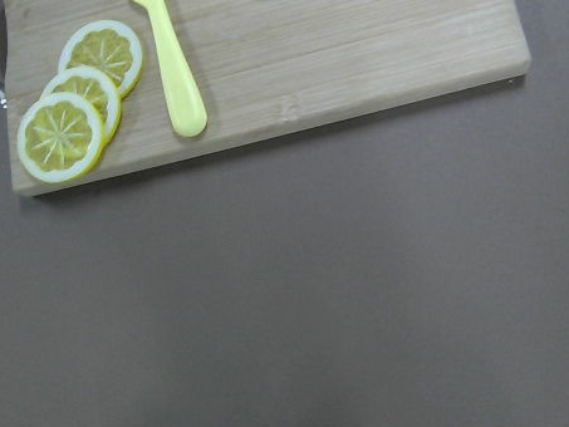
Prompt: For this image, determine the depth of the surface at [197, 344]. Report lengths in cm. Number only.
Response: 35.5

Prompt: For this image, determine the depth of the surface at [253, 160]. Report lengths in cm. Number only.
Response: 36.9

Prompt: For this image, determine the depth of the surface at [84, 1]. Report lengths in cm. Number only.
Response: 39.6

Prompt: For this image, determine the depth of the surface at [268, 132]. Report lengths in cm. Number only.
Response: 35.6

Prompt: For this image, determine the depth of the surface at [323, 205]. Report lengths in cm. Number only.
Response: 35.5

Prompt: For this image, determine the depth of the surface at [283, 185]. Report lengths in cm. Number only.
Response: 36.2

